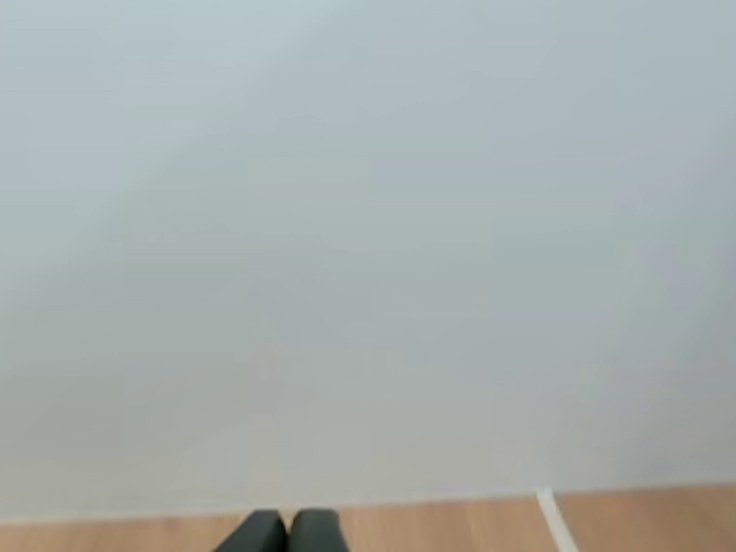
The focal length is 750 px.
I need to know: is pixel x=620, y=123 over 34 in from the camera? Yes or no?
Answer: No
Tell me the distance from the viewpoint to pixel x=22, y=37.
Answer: 42.9 cm
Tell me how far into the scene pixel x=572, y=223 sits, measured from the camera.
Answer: 48.1 cm
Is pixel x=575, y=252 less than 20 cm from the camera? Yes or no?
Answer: No
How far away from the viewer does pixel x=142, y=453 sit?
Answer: 51.6 cm
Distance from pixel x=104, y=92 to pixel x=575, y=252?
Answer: 30.6 cm
